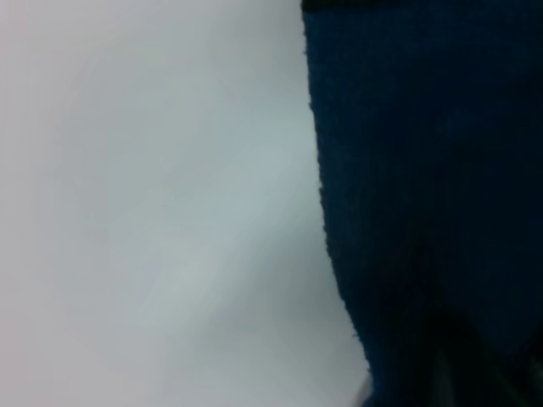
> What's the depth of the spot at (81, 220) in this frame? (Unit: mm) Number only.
137
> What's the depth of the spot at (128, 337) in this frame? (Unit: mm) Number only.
143
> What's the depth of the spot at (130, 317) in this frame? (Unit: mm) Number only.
142
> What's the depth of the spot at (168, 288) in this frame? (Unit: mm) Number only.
139
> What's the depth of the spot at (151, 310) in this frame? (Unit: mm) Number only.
141
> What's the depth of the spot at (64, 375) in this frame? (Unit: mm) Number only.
148
